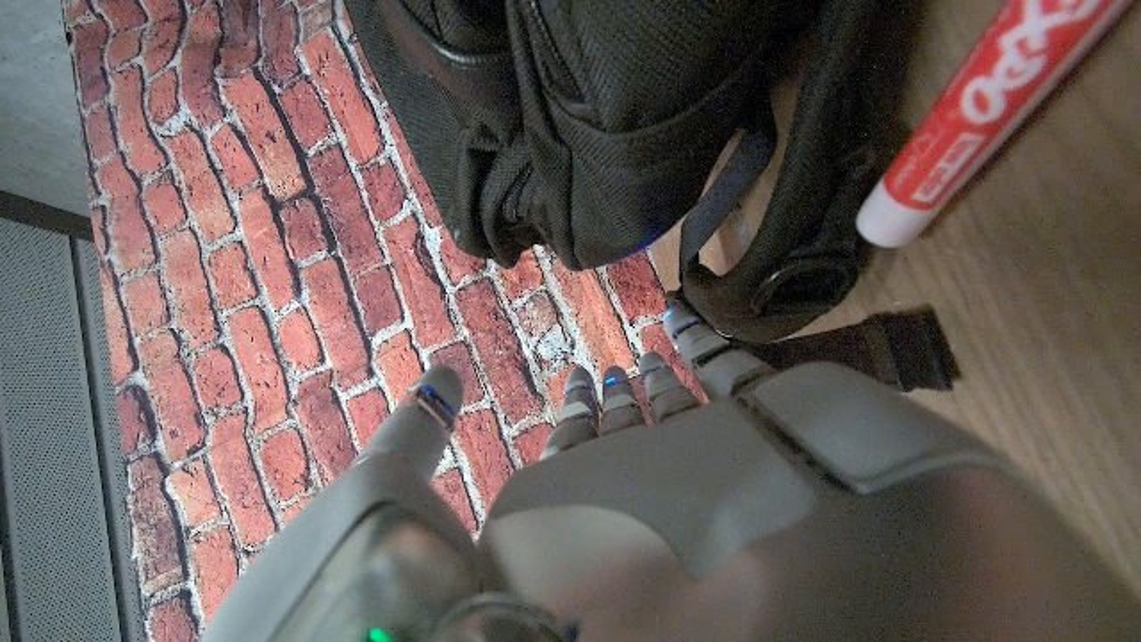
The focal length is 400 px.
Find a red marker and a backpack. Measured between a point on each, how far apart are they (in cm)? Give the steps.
Red marker: at (974, 116), depth ≈ 9.3 cm
Backpack: at (623, 123), depth ≈ 10.6 cm
Difference across the image ≈ 8.1 cm
Depth difference = 10.6 − 9.3 = 1.3 cm
Distance = √(difference across the image² + depth difference²) = √(8.1² + 1.3²) = 8.2 cm
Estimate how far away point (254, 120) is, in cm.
61.0
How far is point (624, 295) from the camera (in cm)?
53.5
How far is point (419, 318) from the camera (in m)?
0.568
